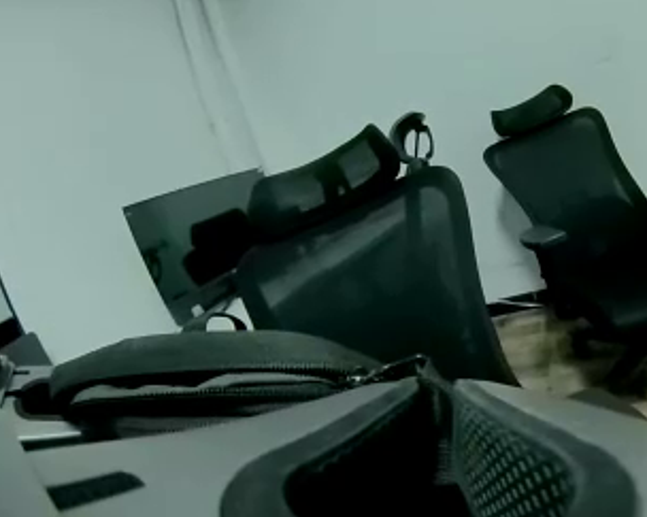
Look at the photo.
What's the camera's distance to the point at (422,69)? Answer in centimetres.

Its depth is about 125.3 centimetres.

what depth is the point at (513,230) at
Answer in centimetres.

Approximately 128.3 centimetres.

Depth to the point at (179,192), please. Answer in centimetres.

Close to 121.3 centimetres.

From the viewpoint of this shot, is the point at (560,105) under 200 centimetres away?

Yes

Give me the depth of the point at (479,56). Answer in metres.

1.097 metres, roughly.

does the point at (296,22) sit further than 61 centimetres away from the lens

Yes

